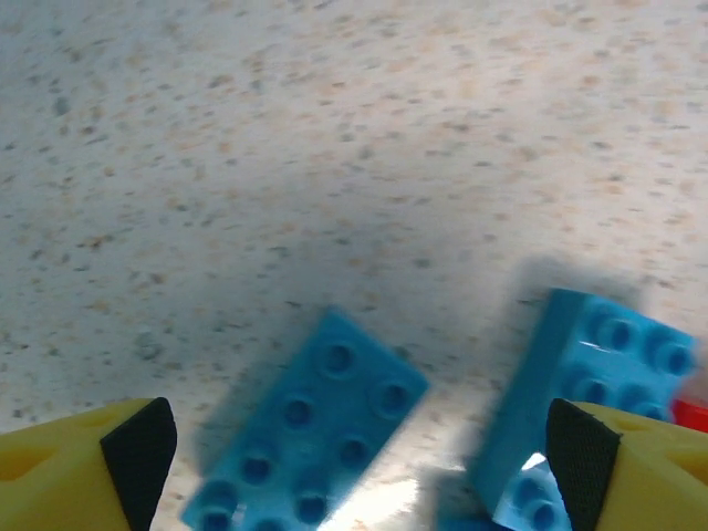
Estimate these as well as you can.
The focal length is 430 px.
* **the flat brick located at (310, 443) distance from viewpoint (inches):** 4.4
* **the spot at pixel (167, 271) depth estimate (inches):** 4.8
* **lens-to-tilted brick located at (586, 376) distance (inches):** 4.2
* **the flat brick located at (310, 443)–the tilted brick located at (586, 376) distance (inches):** 2.8
* **sensor-to-spot at pixel (465, 376) distance (inches):** 5.0
* **the spot at pixel (387, 115) depth (from camera) (inches):** 4.9
* **the spot at pixel (433, 508)/the spot at pixel (41, 454) closer to camera:** spot at pixel (41, 454)
